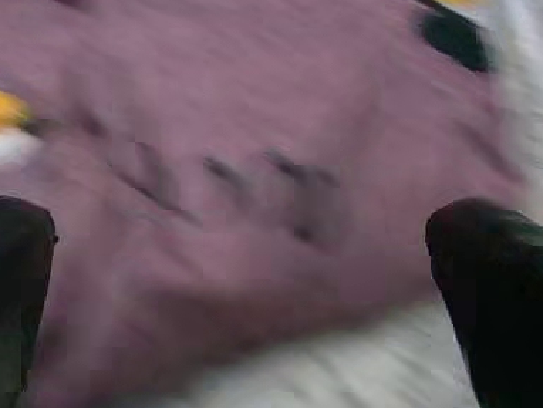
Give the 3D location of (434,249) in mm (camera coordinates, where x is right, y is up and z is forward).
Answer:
(29, -8, 109)

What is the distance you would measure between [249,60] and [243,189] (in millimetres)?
60

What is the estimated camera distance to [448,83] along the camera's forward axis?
30.6 cm

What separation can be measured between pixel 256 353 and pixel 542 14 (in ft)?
1.073

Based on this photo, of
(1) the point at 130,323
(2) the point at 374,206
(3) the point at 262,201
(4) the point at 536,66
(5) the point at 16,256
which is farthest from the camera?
(4) the point at 536,66

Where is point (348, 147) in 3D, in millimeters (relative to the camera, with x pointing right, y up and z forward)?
(27, 20, 206)

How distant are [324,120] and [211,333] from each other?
0.083 m

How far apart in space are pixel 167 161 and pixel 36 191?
42mm

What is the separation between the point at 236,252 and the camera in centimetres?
17.9

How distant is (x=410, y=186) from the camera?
0.717 ft

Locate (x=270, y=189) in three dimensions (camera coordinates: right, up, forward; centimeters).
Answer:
(0.0, 0.5, 18.8)

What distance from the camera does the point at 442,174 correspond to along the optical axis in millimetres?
229

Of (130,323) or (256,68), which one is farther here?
(256,68)

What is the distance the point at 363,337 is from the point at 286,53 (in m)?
0.116

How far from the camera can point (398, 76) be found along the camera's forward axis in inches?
9.40

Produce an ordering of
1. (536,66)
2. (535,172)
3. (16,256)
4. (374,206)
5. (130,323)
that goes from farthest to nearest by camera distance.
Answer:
(536,66) > (535,172) > (374,206) > (130,323) > (16,256)

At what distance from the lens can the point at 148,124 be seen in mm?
193

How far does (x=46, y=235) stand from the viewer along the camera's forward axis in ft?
0.311

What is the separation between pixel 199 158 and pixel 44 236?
9.8 centimetres

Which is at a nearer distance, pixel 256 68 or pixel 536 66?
pixel 256 68

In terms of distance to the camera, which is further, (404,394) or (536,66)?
(536,66)

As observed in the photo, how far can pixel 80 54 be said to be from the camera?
21.5 centimetres

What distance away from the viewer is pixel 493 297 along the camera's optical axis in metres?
0.086
